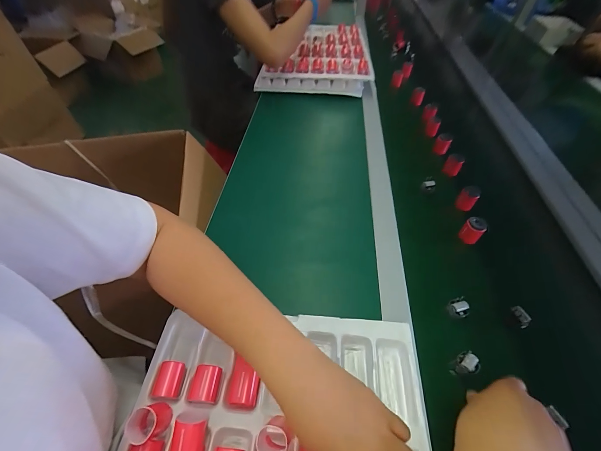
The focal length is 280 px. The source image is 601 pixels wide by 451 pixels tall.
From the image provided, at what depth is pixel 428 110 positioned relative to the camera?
72.4 cm

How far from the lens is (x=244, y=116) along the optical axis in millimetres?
1076

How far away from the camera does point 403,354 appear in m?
0.349

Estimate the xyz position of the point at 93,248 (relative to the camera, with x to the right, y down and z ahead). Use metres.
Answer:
(-0.180, 0.020, 0.240)

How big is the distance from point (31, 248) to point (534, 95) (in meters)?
1.665

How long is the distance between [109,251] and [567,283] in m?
0.662

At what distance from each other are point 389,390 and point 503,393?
4.71 inches

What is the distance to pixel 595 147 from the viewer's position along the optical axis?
1066 millimetres

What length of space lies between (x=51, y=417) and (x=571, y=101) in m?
1.564

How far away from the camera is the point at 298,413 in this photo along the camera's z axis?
0.757ft

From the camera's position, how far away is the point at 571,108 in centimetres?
104.7

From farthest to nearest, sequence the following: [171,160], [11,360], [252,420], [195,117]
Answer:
[195,117] → [171,160] → [252,420] → [11,360]

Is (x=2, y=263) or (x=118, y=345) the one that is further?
(x=118, y=345)

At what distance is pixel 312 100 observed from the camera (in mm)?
802

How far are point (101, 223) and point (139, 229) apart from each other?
33mm

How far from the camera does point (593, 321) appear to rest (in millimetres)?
446

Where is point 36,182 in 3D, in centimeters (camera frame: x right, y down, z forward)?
(-20.5, -3.3, 21.4)

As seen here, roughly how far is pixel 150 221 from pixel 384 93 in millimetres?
841

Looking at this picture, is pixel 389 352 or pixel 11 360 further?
pixel 389 352

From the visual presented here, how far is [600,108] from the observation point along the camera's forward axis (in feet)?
3.244

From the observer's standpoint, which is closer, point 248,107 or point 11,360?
point 11,360

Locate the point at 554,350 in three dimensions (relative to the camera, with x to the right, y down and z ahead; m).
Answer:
(0.438, 0.216, 0.476)

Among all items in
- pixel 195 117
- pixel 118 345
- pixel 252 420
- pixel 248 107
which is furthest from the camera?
pixel 195 117
